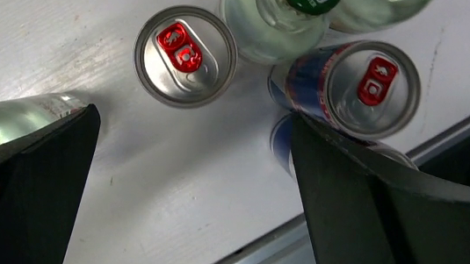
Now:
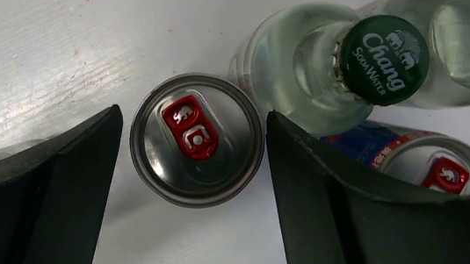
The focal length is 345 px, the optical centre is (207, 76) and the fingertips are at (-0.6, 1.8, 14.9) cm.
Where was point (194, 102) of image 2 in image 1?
[181, 28]
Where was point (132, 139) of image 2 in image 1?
[135, 58]
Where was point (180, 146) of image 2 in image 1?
[172, 62]
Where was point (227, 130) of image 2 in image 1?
[208, 48]
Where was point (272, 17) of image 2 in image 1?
out of view
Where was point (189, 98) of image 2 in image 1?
[176, 25]
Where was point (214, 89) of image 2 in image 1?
[196, 18]
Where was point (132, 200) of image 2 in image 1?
[134, 144]
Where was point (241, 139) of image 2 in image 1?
[220, 54]
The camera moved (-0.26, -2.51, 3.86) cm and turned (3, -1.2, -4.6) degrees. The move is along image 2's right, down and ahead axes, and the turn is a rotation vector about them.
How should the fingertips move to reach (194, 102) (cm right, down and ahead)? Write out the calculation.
Same point in image 1: (181, 28)
Lens distortion: small
Corrected for the turn = (181, 28) rotated by (-3, 1.2, 4.6) degrees = (192, 45)
Disparity in y = 45 - 102 = -57 px
Pixels from centre = 45 - 76 = -31 px
Depth = (focal length × move down - pixels from centre × move ahead) / disparity = (345 × (-2.51) - (-31) × 3.86) / (-57) = (-865.95 - (-119.66)) / (-57) = -746.29 / (-57) = 13.1 cm
Right of the camera = (x - centre x) × depth / focal length = (194 - 207) × 13.1 / 345 = -0.5 cm
Down from the camera = (y - centre y) × depth / focal length = (102 - 76) × 13.1 / 345 = 1.0 cm
Offset = (right, down, depth) - fingertips = (-0.5, 1.0, 13.1) - (-0.6, 1.8, 14.9) = (0.1, -0.8, -1.8) cm
Between the fingers? no
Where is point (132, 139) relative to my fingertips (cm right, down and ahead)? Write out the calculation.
Same point in image 1: (135, 58)
Lens distortion: small
Corrected for the turn = (135, 58) rotated by (-3, 1.2, 4.6) degrees = (144, 71)
Disparity in y = 71 - 139 = -68 px
Pixels from centre = 71 - 76 = -5 px
Depth = (focal length × move down - pixels from centre × move ahead) / disparity = (345 × (-2.51) - (-5) × 3.86) / (-68) = (-865.95 - (-19.3)) / (-68) = -846.65 / (-68) = 12.5 cm
Right of the camera = (x - centre x) × depth / focal length = (132 - 207) × 12.5 / 345 = -2.7 cm
Down from the camera = (y - centre y) × depth / focal length = (139 - 76) × 12.5 / 345 = 2.3 cm
Offset = (right, down, depth) - fingertips = (-2.7, 2.3, 12.5) - (-0.6, 1.8, 14.9) = (-2.1, 0.5, -2.4) cm
Between the fingers? maybe
